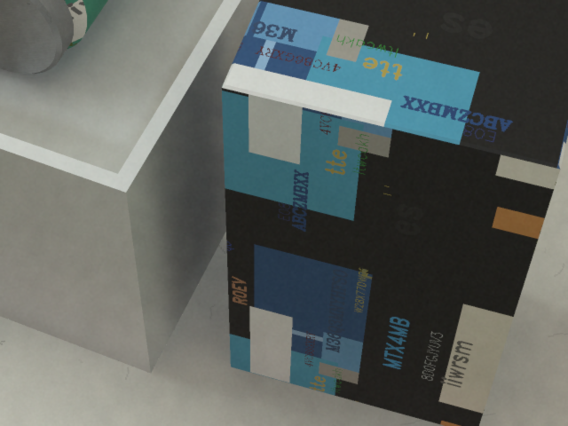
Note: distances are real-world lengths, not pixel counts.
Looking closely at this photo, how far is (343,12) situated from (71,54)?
0.24 metres

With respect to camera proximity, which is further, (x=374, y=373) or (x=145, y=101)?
(x=145, y=101)

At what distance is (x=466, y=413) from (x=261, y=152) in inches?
5.93

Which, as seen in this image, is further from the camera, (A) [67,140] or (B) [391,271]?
(A) [67,140]

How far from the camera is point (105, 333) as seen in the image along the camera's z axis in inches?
19.54

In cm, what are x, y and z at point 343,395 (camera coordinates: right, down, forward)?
(2.3, 7.1, 50.1)

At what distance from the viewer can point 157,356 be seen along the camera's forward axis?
509 millimetres

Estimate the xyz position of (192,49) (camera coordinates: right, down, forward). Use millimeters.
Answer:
(-43, -76, 604)

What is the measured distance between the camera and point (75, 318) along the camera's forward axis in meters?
0.50

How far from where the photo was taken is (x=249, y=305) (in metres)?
0.47

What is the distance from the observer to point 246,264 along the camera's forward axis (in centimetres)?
44.5

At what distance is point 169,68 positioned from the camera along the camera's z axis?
0.60 meters

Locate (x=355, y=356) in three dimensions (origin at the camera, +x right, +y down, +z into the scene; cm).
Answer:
(2.6, 5.3, 47.4)

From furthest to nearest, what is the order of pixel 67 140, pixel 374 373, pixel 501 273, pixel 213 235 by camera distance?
pixel 67 140, pixel 213 235, pixel 374 373, pixel 501 273

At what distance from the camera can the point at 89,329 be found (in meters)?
0.50

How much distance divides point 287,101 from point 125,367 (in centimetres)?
17.9

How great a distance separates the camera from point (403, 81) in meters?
0.38

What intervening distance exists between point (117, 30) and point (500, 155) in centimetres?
29.3

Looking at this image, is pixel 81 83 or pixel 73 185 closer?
pixel 73 185

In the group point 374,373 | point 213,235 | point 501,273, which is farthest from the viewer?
point 213,235

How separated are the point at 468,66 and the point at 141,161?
4.35 inches

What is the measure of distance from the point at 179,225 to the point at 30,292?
0.07 metres

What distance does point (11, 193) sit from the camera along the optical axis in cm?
44.0
